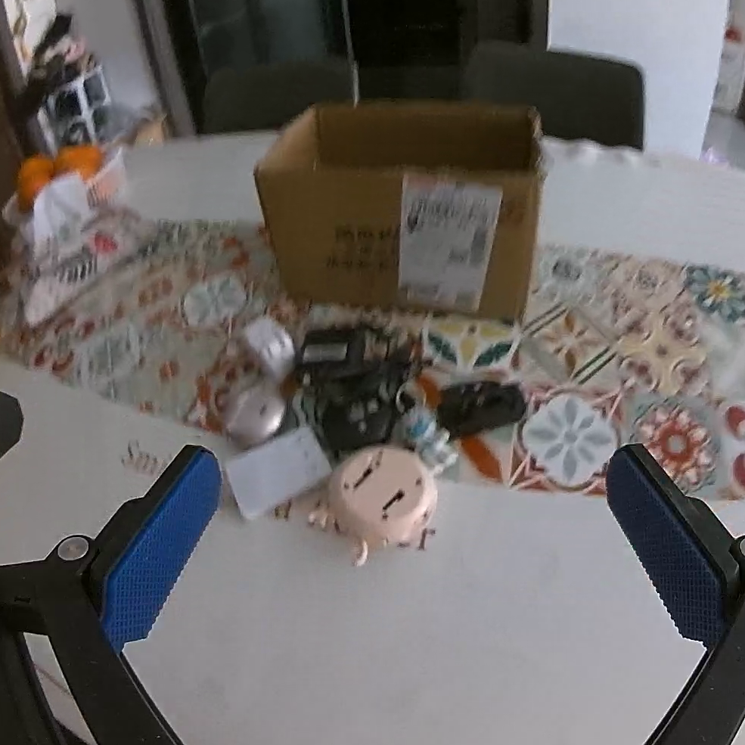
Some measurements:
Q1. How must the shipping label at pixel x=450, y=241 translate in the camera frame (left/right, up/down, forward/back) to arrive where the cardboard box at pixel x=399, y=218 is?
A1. left: 4.1 cm / up: 1.7 cm / back: 1.0 cm

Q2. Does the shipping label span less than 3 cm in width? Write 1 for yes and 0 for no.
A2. 0

